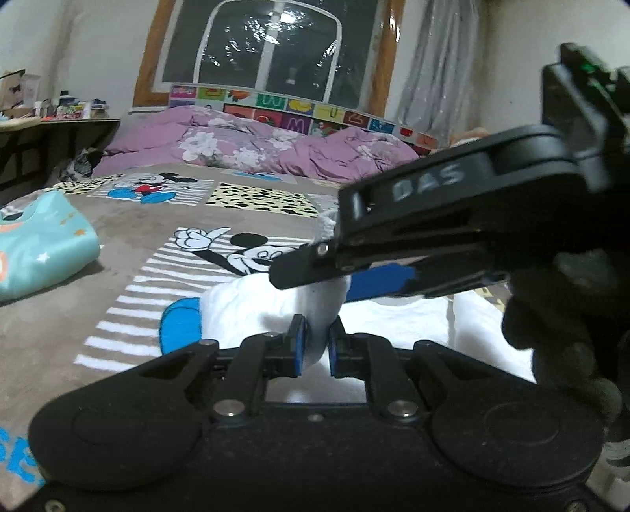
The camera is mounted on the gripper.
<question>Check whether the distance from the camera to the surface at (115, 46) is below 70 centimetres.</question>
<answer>No</answer>
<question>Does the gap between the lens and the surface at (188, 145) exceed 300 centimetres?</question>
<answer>No</answer>
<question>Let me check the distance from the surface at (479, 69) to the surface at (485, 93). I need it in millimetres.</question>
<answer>196</answer>
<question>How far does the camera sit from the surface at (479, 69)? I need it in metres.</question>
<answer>1.576</answer>
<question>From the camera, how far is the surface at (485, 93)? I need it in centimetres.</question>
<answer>161.9</answer>
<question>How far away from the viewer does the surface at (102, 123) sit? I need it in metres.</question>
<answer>1.289</answer>
